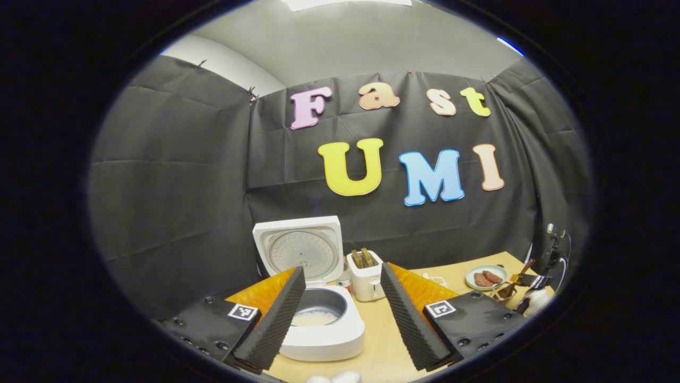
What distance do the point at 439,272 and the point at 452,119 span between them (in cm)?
98.0

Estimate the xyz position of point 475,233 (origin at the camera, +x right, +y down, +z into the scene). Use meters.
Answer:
(0.818, 0.275, 0.754)

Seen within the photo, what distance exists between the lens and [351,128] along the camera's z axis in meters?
0.918

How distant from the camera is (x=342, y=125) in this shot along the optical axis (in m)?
0.930

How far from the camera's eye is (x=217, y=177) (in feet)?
2.593

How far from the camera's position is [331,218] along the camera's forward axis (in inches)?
18.84

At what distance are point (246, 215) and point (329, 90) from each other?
1.092m

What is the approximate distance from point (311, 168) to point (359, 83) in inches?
29.45

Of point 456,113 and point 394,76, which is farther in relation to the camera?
point 394,76

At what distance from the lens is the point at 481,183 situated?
74.2cm

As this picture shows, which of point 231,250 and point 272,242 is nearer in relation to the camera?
point 272,242

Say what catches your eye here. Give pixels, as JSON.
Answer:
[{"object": "wire chopstick holder", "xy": [499, 296]}, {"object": "white rice cooker", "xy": [319, 324]}]

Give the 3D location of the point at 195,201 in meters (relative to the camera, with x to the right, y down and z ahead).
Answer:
(-0.741, 0.048, 0.635)

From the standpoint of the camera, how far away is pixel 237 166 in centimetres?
94.8

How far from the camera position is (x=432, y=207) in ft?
2.714

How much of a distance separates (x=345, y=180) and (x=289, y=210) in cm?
38.1

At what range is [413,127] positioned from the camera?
83.7 cm

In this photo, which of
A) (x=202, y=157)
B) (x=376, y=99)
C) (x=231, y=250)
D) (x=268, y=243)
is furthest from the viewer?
(x=376, y=99)
